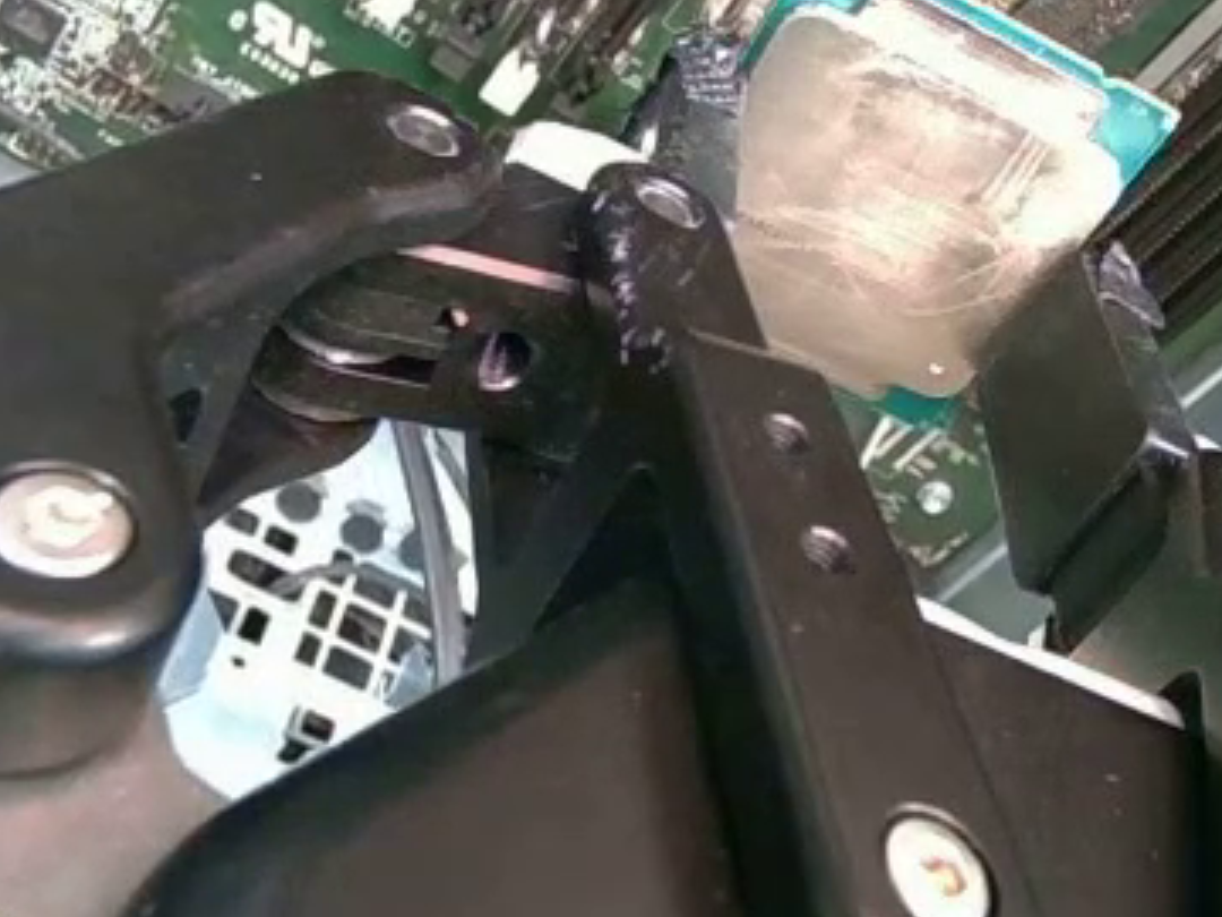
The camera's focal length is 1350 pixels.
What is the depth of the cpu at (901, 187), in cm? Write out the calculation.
Physical size ≈ 3.8 cm
Edges: (742, 101), (1044, 264)
Apparent size = √((1044 - 742)² + (264 - 101)²) = 343 px
Depth = focal length × physical size / apparent size = 1350 × 3.8 / 343 = 15.0 cm
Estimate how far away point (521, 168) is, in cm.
12.0
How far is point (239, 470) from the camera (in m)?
0.094
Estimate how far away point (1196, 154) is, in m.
0.253
